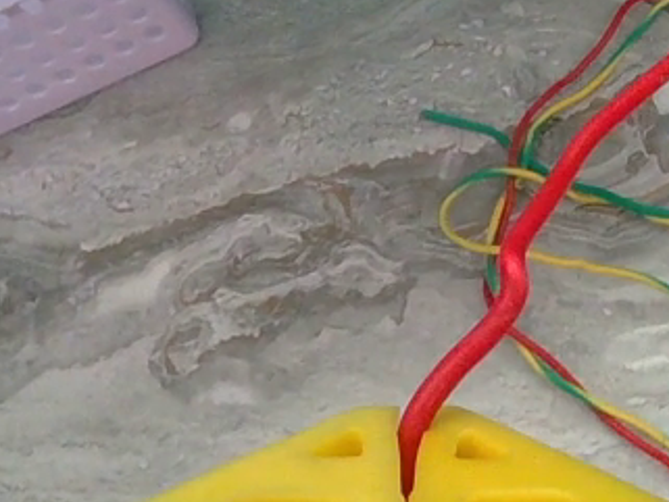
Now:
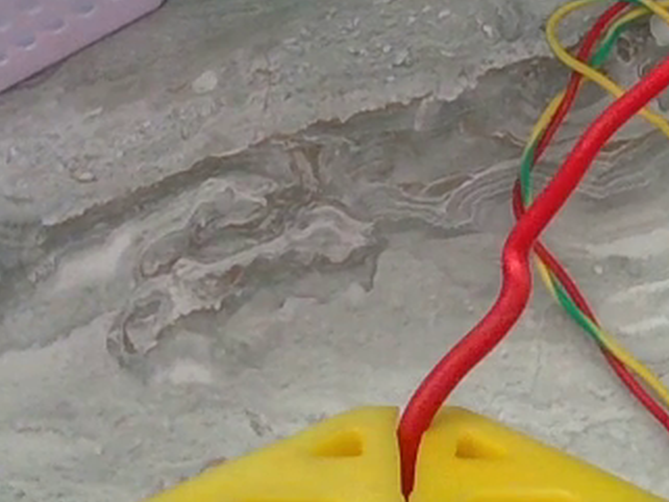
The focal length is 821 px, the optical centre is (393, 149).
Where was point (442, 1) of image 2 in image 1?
[464, 60]
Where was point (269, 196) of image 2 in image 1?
[304, 233]
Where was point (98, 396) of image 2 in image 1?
[142, 414]
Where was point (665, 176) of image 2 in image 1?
[666, 231]
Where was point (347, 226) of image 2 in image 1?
[378, 263]
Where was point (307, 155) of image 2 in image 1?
[339, 196]
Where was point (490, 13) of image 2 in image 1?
[509, 74]
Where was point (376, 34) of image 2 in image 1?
[402, 87]
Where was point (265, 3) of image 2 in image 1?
[296, 50]
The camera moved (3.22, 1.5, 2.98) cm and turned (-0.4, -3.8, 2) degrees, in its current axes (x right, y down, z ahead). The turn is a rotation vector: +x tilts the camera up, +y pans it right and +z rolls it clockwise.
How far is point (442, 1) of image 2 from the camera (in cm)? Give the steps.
In image 1: (464, 60)
Lens distortion: small
With the camera's turn undone = (464, 60) rotated by (0.4, 3.8, -2) degrees = (516, 50)
Disparity in x = 516 - 442 = 74 px
Pixels from centre = 516 - 393 = 123 px
Depth = (focal length * move right - pixels from centre * move ahead) / disparity = (821 * 3.22 - 123 * 2.98) / 74 = (2643.62 - 366.54) / 74 = 2277.08 / 74 = 30.8 cm
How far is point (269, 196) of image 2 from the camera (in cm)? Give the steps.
In image 1: (304, 233)
Lens distortion: small
With the camera's turn undone = (304, 233) rotated by (0.4, 3.8, -2) degrees = (362, 229)
Disparity in x = 362 - 269 = 93 px
Pixels from centre = 362 - 393 = -31 px
Depth = (focal length * move right - pixels from centre * move ahead) / disparity = (821 * 3.22 - (-31) * 2.98) / 93 = (2643.62 - (-92.38)) / 93 = 2736 / 93 = 29.4 cm
